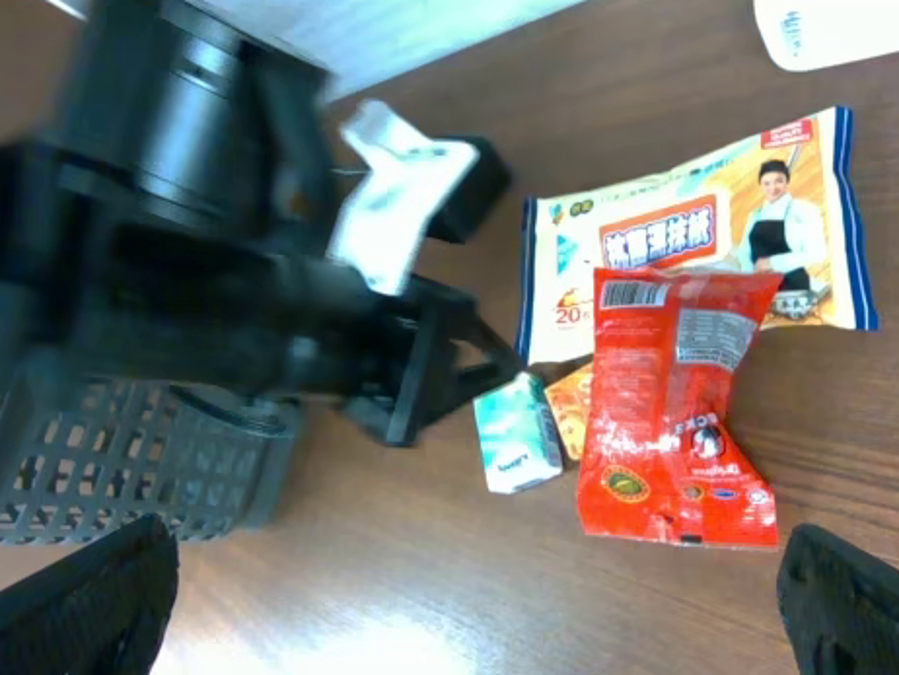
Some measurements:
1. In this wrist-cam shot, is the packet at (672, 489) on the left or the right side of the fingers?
Right
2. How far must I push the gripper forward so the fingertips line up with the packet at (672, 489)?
8 in
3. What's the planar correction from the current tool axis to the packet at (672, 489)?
4 in right, then 6 in down
